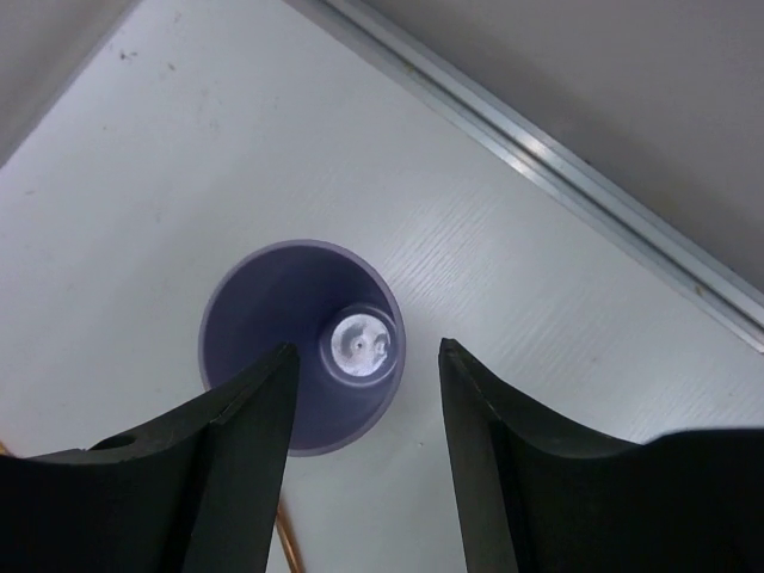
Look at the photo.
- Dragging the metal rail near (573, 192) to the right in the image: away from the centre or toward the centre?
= away from the centre
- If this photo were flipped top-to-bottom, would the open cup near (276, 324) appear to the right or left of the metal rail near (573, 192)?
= left
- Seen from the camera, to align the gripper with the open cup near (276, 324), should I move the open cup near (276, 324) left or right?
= right
